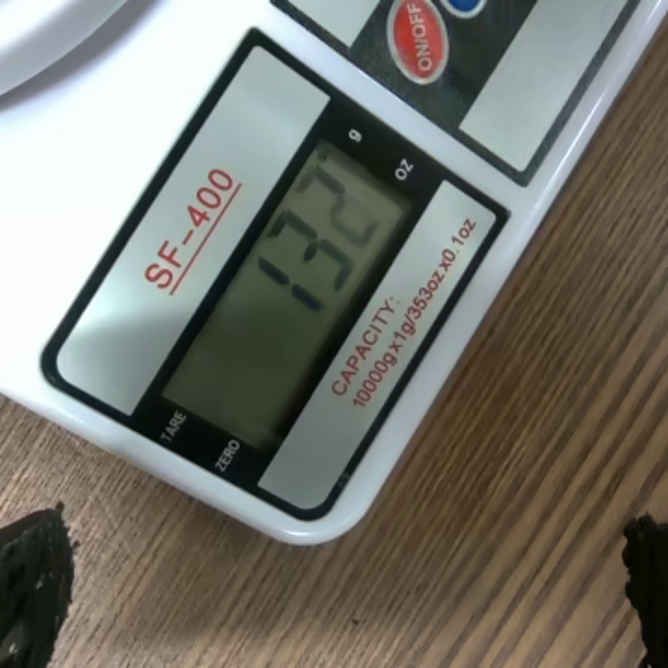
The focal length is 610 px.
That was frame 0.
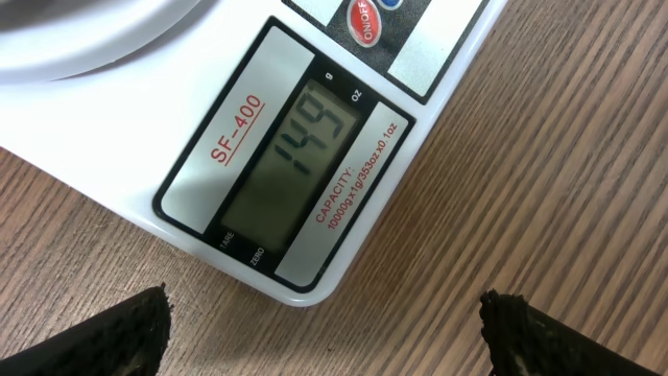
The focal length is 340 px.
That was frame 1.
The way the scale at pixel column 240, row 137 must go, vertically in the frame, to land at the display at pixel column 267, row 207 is down.
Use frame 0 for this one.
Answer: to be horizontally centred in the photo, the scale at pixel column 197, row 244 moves right.
